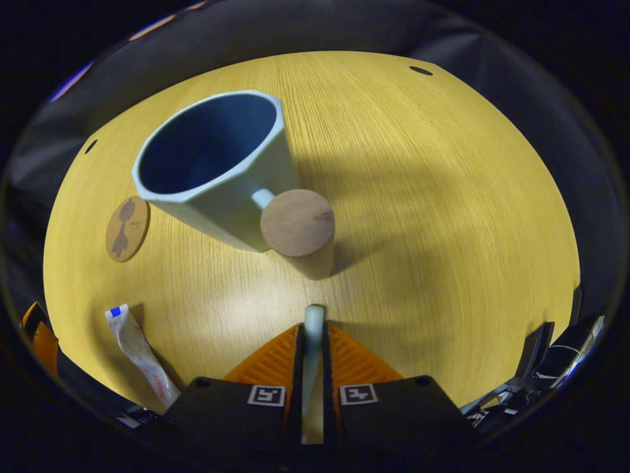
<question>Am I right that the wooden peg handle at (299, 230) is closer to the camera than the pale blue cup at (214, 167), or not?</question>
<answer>yes</answer>
